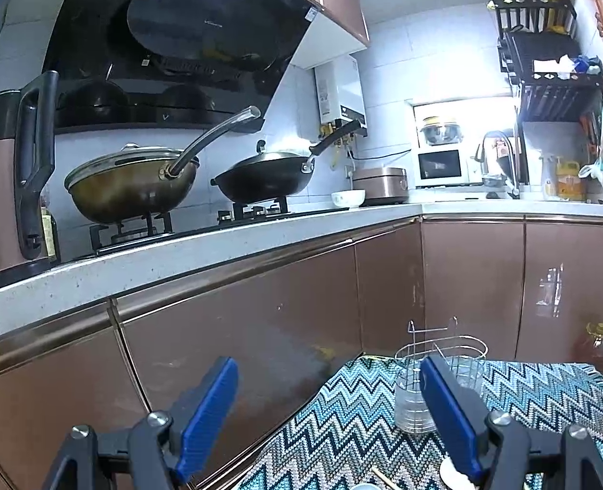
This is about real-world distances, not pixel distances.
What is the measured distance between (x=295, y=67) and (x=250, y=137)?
2.014 feet

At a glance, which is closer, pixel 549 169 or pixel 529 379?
pixel 529 379

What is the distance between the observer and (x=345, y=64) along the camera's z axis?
1.566m

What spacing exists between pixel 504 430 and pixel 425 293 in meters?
1.284

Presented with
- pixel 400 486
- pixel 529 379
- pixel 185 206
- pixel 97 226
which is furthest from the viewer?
pixel 185 206

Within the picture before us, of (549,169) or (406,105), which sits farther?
(406,105)

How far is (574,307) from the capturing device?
784mm

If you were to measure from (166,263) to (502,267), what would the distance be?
117.1cm

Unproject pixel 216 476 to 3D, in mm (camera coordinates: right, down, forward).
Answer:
(-156, 380, 368)

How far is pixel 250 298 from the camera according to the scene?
0.466 metres

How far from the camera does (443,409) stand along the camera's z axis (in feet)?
0.267

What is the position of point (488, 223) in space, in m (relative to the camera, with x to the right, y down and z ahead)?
(0.740, -0.105, 1.009)

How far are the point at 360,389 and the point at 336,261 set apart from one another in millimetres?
288

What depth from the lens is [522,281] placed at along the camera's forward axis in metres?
0.940

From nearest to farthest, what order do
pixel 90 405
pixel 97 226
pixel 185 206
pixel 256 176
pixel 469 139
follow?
pixel 90 405 → pixel 97 226 → pixel 256 176 → pixel 185 206 → pixel 469 139

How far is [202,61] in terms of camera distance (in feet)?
2.582

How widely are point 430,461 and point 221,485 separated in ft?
1.139

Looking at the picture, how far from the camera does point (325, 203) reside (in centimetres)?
162.8

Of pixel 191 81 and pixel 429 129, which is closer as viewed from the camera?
pixel 191 81

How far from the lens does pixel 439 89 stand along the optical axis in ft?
4.991

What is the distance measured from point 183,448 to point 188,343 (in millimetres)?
341

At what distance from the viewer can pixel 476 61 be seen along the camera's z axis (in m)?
1.317

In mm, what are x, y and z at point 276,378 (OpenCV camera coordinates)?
(-50, 243, 502)
